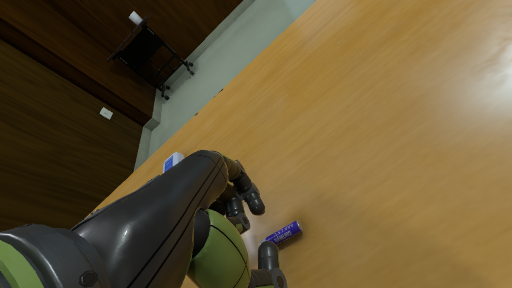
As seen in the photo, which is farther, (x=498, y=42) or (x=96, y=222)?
(x=498, y=42)

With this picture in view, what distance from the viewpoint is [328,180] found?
196 mm

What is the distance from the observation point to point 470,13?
0.20m

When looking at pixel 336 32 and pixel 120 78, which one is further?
pixel 120 78

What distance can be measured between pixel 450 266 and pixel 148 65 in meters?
3.10

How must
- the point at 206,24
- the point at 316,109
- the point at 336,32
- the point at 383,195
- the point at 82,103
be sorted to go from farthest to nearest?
1. the point at 206,24
2. the point at 82,103
3. the point at 336,32
4. the point at 316,109
5. the point at 383,195

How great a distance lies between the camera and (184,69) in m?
2.76

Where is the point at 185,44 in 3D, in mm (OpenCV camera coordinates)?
(-909, -1284, 2607)

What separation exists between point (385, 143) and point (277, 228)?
0.13 m

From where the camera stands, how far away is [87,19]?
2.18 m

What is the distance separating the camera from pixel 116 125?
1.83 metres

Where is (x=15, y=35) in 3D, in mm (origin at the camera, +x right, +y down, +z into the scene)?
(-1761, -794, 1480)

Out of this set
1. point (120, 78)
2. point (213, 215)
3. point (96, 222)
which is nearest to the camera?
point (96, 222)

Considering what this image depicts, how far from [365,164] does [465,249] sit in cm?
8.1

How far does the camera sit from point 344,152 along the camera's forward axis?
20.1 cm

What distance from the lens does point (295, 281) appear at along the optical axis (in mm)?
166

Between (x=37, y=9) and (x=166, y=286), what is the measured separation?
9.553 ft

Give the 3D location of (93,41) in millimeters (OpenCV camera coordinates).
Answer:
(-1824, -1151, 2269)

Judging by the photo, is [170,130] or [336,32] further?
[170,130]

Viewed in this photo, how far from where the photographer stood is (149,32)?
7.068ft

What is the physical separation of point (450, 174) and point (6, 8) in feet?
8.68

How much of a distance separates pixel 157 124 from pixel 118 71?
0.76m

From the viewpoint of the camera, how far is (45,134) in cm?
124.7
